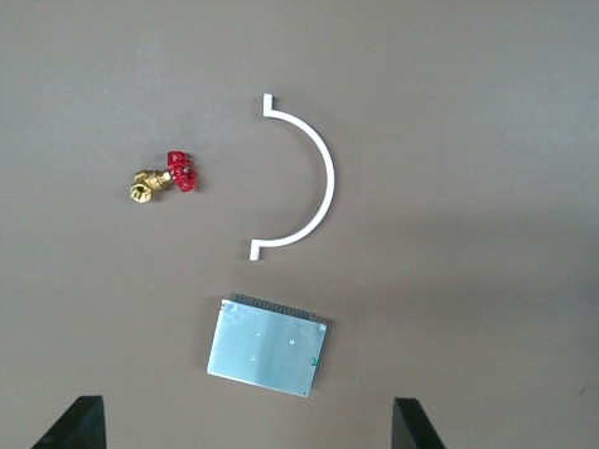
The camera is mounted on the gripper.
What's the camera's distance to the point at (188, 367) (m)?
0.63 metres

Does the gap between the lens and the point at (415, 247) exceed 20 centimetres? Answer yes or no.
Yes

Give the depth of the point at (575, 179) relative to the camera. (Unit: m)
0.60 metres

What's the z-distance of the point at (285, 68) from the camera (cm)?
59 centimetres

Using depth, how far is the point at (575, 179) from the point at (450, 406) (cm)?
32 centimetres

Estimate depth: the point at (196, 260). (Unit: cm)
62 centimetres

